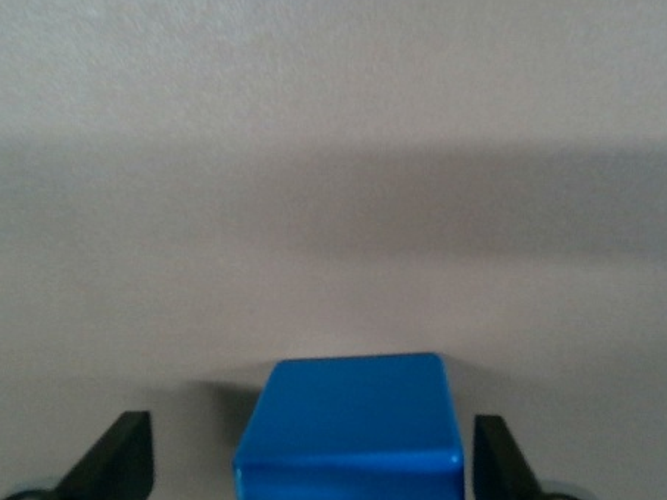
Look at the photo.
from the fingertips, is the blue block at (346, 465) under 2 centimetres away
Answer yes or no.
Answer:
no
